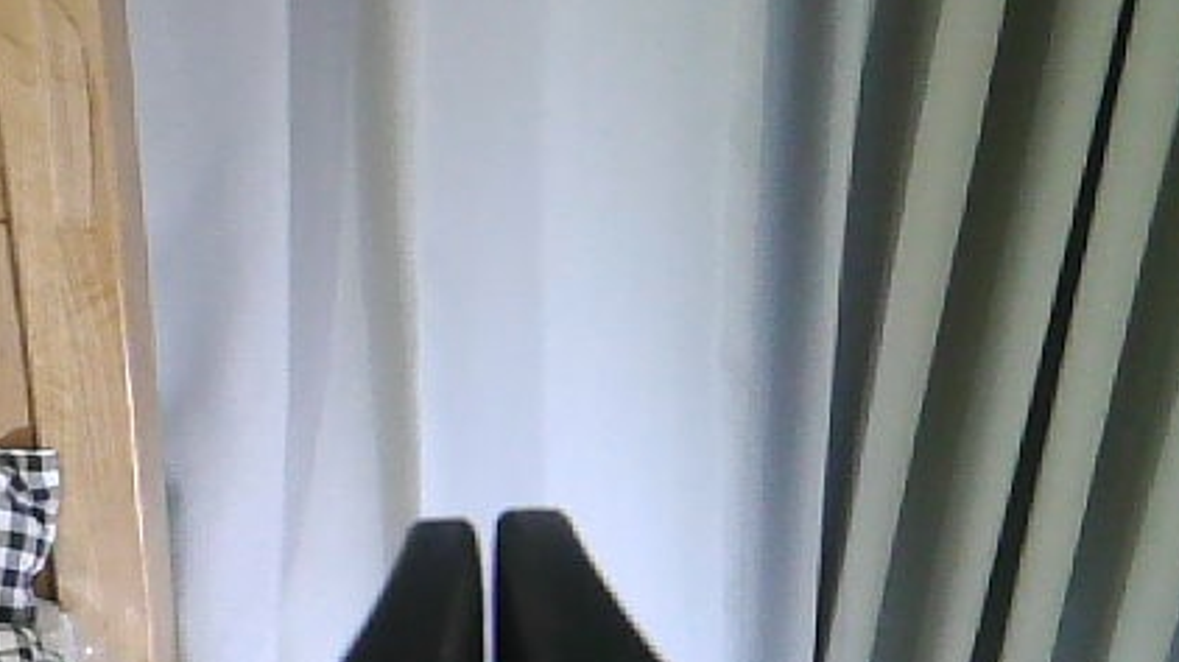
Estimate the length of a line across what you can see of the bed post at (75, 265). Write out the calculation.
True size ≈ 7.1 cm
Endpoints: (18, 271), (143, 259)
Size in pixels = √((143 - 18)² + (271 - 259)²) = 126 px
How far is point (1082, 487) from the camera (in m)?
1.09
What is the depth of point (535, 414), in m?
1.02
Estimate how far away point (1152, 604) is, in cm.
115.3
